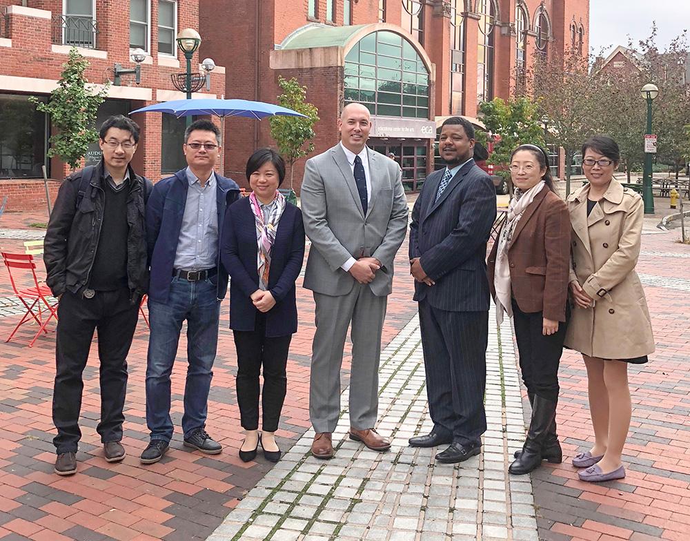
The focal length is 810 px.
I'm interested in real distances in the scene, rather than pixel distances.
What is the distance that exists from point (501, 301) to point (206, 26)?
33.6 metres

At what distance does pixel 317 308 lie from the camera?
5223 millimetres

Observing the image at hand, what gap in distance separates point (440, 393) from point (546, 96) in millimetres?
37155

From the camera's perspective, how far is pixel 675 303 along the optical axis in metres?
11.3

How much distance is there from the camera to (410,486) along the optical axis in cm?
462

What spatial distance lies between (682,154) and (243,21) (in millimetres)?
19875

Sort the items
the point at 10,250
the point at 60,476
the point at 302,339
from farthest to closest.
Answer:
the point at 10,250 → the point at 302,339 → the point at 60,476

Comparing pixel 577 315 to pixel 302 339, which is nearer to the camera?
pixel 577 315

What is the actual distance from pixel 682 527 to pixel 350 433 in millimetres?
2126

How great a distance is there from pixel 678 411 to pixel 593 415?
1.67m

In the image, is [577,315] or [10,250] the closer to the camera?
[577,315]

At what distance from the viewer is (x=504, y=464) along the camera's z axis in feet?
16.5

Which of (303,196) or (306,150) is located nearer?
(303,196)

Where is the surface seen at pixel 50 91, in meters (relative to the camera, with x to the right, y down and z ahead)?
(-8.60, -5.22, 23.69)

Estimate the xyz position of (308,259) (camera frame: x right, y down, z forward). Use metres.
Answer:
(-0.24, -0.07, 5.30)

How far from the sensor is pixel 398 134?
125ft

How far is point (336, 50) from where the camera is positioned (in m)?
33.3

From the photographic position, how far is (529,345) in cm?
493

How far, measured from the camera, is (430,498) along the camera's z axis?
4.46 meters

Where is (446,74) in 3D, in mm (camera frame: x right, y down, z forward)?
(5842, -11305, 46938)

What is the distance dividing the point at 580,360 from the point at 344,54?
90.0ft

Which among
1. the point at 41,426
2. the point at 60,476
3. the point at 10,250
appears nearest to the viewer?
the point at 60,476

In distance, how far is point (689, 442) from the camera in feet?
18.2
